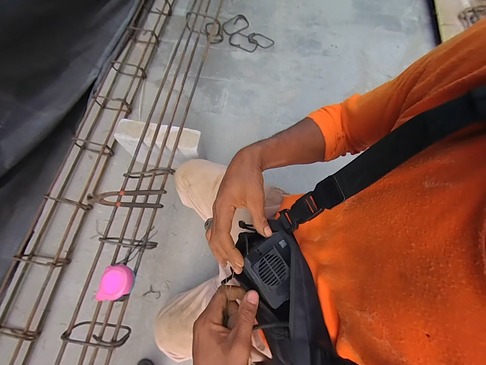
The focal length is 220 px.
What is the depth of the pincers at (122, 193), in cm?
62.3
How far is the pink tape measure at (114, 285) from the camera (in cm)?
54.0
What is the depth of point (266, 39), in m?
1.13
